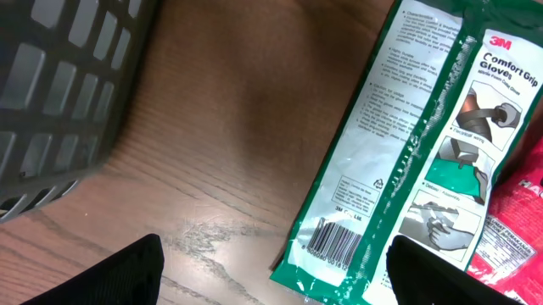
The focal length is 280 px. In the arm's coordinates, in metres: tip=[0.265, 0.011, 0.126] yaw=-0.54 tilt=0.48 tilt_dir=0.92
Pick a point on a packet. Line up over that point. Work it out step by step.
Packet: pixel (506, 266)
Going straight down, the gripper lands at: (263, 196)
Error right in the image ≈ 0.184 m
Error up in the image ≈ -0.048 m
Image right, in the arm's axes = (cos(yaw), sin(yaw)) = (cos(-0.54), sin(-0.54)) = (0.858, -0.514)
Image up, in the arm's axes = (-sin(yaw), cos(yaw)) = (0.514, 0.858)
Move = error right × image right + error up × image up = 0.184 × (0.858, -0.514) + (-0.048) × (0.514, 0.858) = (0.133, -0.136) m
New position = tip + move = (0.265, 0.011) + (0.133, -0.136) = (0.398, -0.125) m
Distance to move = √(0.133² + (-0.136)²) = 0.190 m
Lined up to begin with (within 0.02 m)? 0.190 ≥ 0.02, so no
